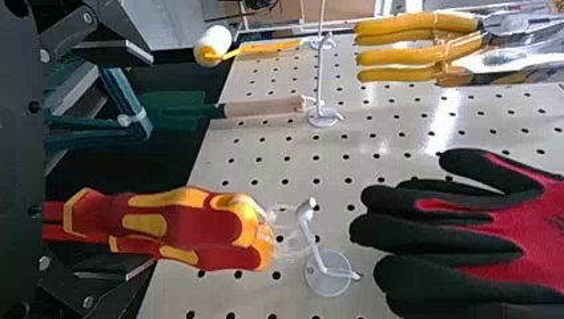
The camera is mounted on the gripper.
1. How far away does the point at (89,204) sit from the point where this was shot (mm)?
The camera is 148 mm from the point at (89,204).
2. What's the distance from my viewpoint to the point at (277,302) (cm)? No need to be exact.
The point at (277,302) sits about 20 cm away.
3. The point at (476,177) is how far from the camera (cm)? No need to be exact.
It's 18 cm away.
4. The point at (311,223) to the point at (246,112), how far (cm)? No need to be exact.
Around 15 cm, point to point.
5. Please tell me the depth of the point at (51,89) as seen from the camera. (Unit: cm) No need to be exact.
Around 30 cm.
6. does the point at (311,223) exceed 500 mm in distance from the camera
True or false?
false
